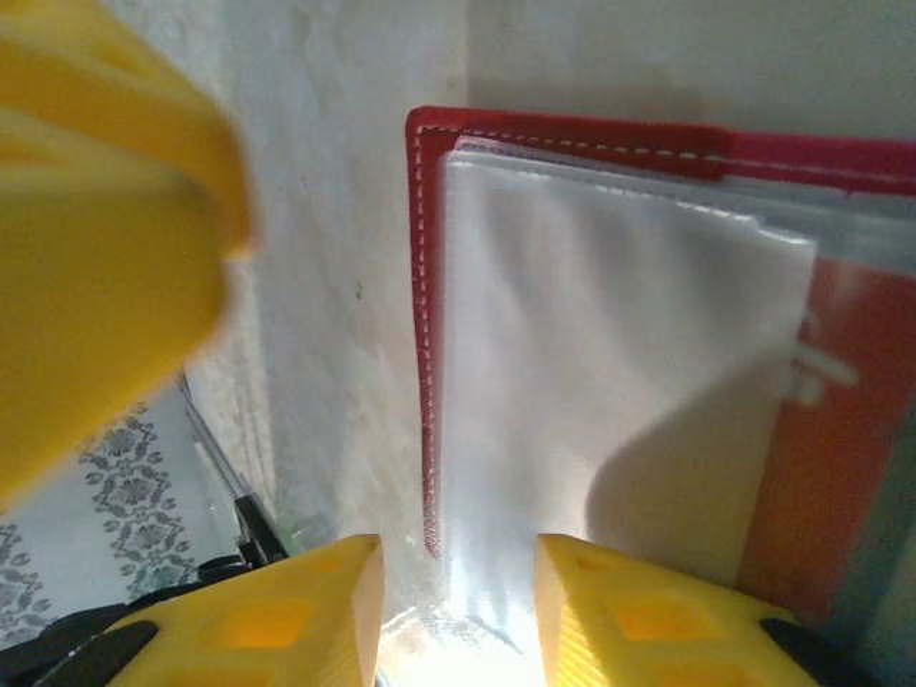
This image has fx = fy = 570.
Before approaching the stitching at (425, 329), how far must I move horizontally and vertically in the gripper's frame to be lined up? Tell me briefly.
Move 0.8 centimetres to the left and 2.2 centimetres up.
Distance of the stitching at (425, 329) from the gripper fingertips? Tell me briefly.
Around 5.1 centimetres to the stitching at (425, 329).
